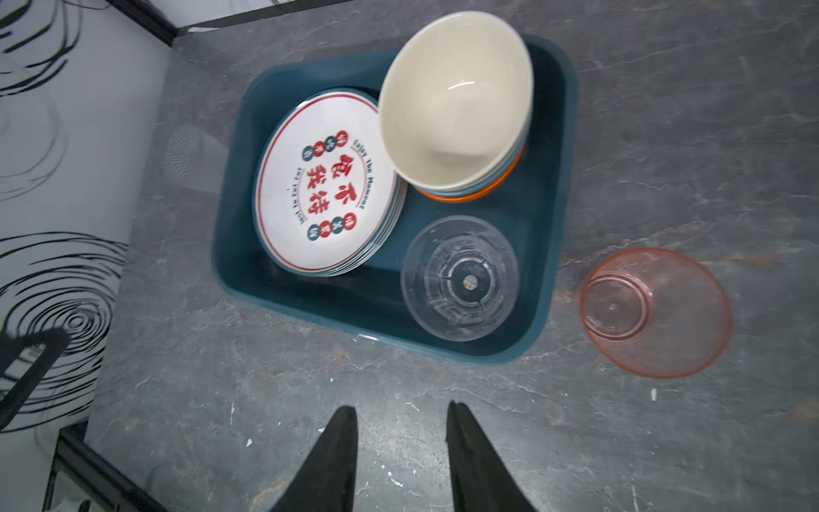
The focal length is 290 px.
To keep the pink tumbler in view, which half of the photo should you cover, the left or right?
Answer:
left
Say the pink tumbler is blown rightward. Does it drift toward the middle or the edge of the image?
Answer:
the edge
